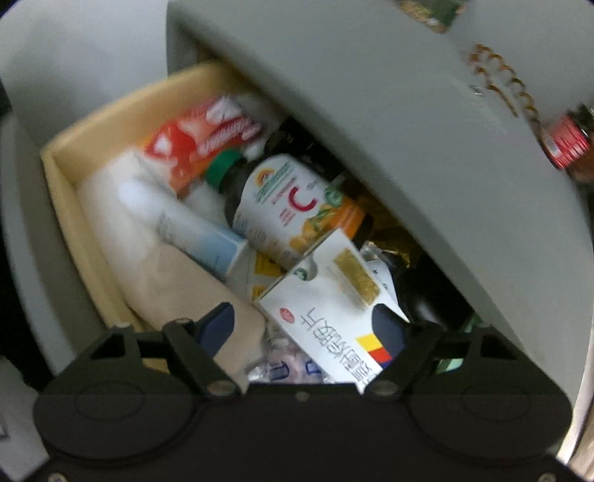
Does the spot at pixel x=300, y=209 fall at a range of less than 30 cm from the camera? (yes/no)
Yes.
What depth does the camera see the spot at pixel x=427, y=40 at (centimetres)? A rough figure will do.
Roughly 23 cm from the viewpoint.
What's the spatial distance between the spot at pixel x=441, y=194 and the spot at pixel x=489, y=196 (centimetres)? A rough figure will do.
I'd say 4 cm.
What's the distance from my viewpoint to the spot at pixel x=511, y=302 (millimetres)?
The camera is 115 mm from the spot at pixel x=511, y=302.
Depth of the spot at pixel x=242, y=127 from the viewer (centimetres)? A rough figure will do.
It's roughly 23 cm from the lens.
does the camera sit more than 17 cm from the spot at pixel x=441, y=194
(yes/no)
No.
